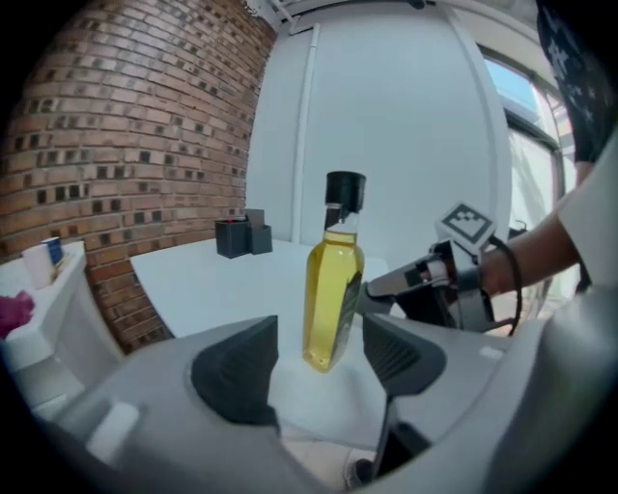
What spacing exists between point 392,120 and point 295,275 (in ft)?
2.393

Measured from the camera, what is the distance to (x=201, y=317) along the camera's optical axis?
0.189m

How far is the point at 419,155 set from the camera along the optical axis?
0.457 metres

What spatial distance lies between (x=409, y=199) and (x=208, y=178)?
91.9 centimetres

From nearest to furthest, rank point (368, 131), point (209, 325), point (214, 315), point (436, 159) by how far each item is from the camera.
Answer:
point (209, 325) → point (214, 315) → point (436, 159) → point (368, 131)

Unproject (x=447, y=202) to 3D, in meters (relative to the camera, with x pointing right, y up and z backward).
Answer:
(0.519, 0.165, -0.437)

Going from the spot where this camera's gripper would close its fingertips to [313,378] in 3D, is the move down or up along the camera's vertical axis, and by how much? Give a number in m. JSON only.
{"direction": "down", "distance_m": 0.099}

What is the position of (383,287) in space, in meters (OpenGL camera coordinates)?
(0.094, -0.058, -0.182)

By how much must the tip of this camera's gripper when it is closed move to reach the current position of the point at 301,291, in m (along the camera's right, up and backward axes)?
(-0.036, -0.053, -0.204)

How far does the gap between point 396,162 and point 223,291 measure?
0.720 meters

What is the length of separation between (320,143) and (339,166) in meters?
0.153

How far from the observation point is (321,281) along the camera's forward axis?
11.0 cm

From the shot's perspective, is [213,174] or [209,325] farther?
[213,174]

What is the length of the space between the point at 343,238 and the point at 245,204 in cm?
88.2

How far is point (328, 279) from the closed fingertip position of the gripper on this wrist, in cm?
2.7

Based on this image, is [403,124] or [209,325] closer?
[209,325]

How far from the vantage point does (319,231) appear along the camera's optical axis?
26.82 inches

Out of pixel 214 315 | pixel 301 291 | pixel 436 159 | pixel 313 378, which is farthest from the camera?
pixel 436 159

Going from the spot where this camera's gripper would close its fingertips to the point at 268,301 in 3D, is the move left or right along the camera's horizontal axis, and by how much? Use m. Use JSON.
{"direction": "left", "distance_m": 0.097}

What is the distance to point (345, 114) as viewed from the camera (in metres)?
0.526

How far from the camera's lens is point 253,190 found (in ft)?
2.576

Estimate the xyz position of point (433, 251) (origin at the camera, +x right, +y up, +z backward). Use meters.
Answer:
(0.150, -0.009, -0.154)

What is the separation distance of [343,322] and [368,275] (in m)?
0.325

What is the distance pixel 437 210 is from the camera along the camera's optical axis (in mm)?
462

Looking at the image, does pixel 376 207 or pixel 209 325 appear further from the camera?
pixel 376 207

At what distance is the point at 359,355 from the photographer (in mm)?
163

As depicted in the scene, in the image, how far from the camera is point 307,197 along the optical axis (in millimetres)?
670
